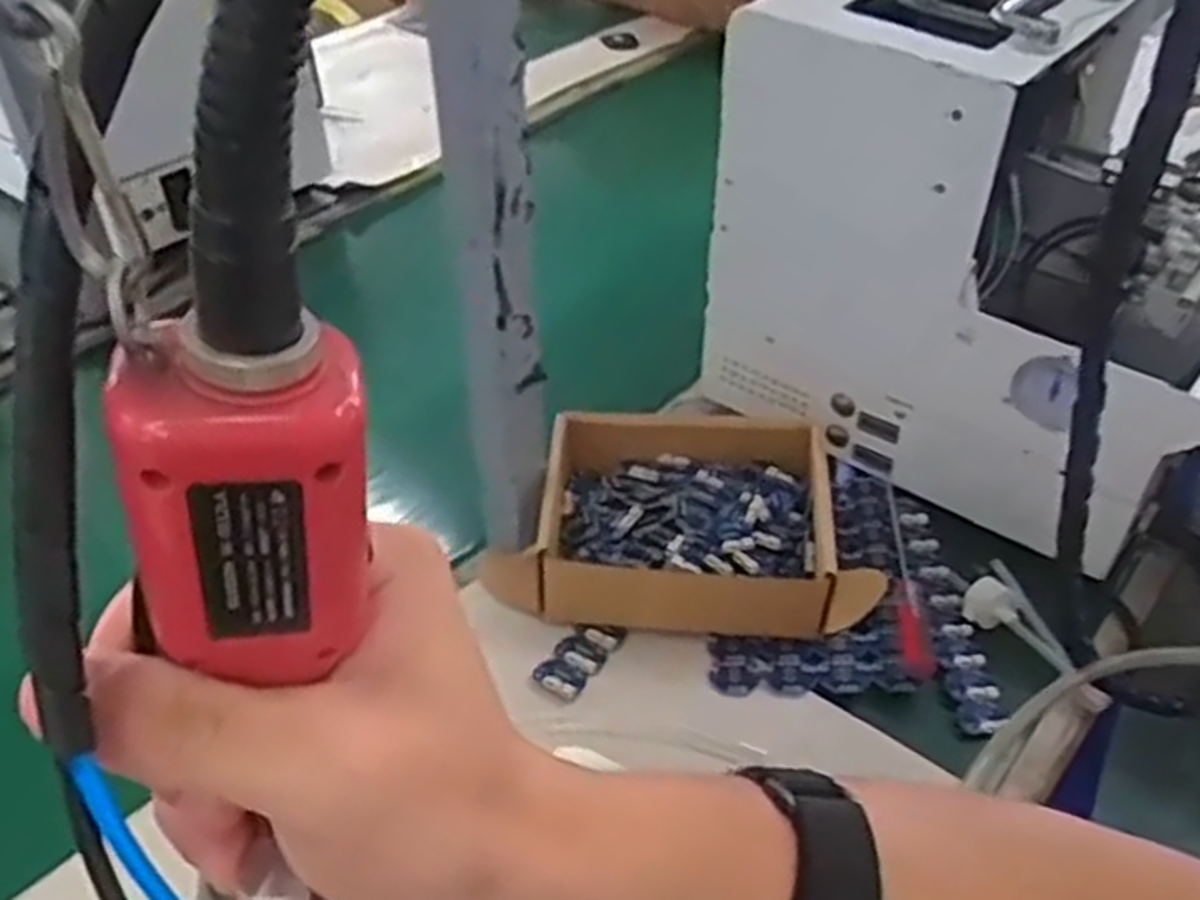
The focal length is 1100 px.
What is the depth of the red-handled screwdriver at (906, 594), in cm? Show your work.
Edge pixels: (888, 493), (929, 679)
Actual span parallel to the image plane ≈ 11.4 cm
Span in the image = √((929 − 888)² + (679 − 493)²) = 190 px
Depth = focal length × actual span / span in the image = 1100 × 11.4 / 190 = 66.0 cm
